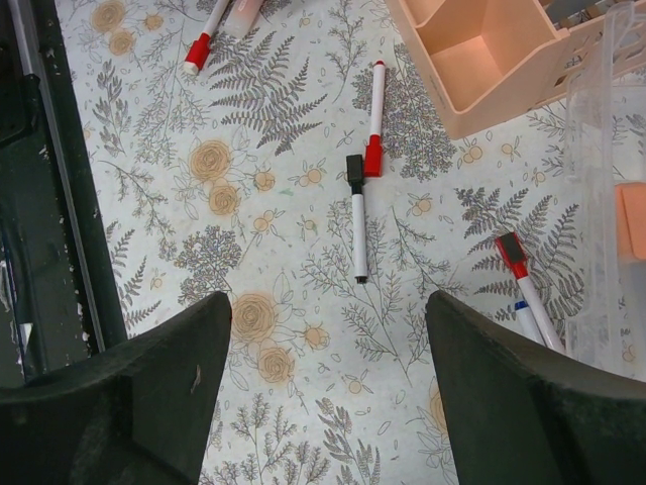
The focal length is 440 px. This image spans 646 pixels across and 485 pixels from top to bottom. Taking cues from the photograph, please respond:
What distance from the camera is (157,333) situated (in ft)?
0.341

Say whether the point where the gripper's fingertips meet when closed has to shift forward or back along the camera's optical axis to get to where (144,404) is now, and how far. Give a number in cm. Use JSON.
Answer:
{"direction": "back", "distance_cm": 6.7}

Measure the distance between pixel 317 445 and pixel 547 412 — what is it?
0.932 ft

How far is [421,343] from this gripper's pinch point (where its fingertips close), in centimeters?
19.5

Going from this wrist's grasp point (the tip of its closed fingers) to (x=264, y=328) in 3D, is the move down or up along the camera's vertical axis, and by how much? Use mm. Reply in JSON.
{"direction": "down", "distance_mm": 49}

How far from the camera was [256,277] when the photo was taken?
35.9 centimetres

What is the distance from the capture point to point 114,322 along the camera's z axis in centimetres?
37.8

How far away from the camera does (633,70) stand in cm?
33.7

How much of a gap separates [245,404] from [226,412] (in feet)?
0.054

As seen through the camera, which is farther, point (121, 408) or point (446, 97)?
point (446, 97)

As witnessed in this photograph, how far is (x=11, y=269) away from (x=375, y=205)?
1.116 ft

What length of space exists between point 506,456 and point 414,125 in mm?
317

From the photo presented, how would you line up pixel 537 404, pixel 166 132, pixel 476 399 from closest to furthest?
pixel 537 404 < pixel 476 399 < pixel 166 132

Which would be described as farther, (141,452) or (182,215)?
(182,215)

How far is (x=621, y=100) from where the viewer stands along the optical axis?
13.25 inches

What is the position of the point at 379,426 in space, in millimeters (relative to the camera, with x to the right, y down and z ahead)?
(41, 134, 314)

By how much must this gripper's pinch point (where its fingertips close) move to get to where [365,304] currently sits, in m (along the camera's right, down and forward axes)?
(0.032, 0.028, 0.188)

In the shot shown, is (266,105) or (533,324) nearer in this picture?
(533,324)

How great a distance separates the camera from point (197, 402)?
0.113m

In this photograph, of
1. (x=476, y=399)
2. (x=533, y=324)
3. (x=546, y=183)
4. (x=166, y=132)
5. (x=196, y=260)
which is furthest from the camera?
(x=166, y=132)

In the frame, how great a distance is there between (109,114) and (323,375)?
323 mm

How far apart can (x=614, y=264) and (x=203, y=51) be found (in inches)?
14.89

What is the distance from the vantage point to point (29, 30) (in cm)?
47.4

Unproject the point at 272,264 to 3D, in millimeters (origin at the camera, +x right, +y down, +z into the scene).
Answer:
(-42, 18, 360)

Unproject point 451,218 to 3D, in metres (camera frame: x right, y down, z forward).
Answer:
(0.101, -0.019, 0.340)

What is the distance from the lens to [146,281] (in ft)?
1.240

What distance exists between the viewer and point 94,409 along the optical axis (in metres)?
0.065
